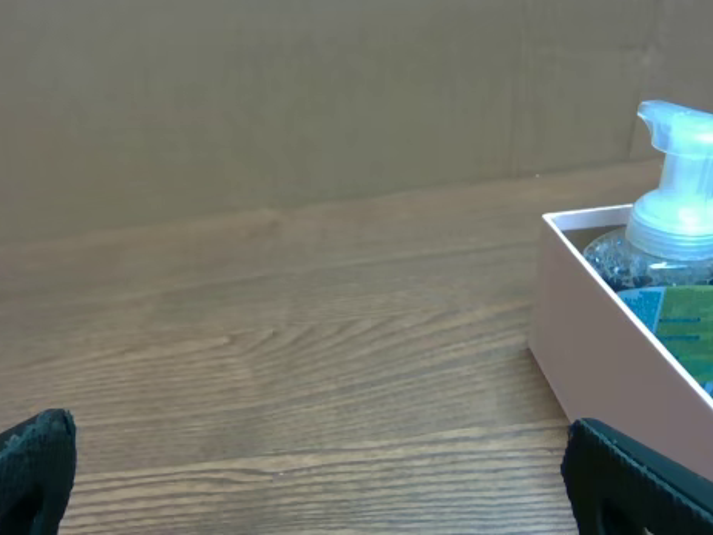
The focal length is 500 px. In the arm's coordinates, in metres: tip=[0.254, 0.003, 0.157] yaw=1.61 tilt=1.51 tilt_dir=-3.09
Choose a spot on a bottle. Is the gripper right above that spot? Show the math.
Bottle: at (682, 272)
Where the gripper would land: below the picture
Gap right in the picture ≈ 0.160 m
Gap up in the picture ≈ 0.131 m
Picture right, in the arm's axes = (cos(yaw), sin(yaw)) = (cos(1.61), sin(1.61)) = (-0.039, 0.999)
Picture up, in the arm's axes = (-sin(yaw), cos(yaw)) = (-0.999, -0.039)
Move = gap right × picture right + gap up × picture up = 0.160 × (-0.039, 0.999) + 0.131 × (-0.999, -0.039) = (-0.137, 0.155) m
Target = tip + move = (0.254, 0.003) + (-0.137, 0.155) = (0.117, 0.158) m
Distance to move = √((-0.137)² + 0.155²) = 0.207 m
Lined up (within 0.02 m)? 0.207 ≥ 0.02, so no
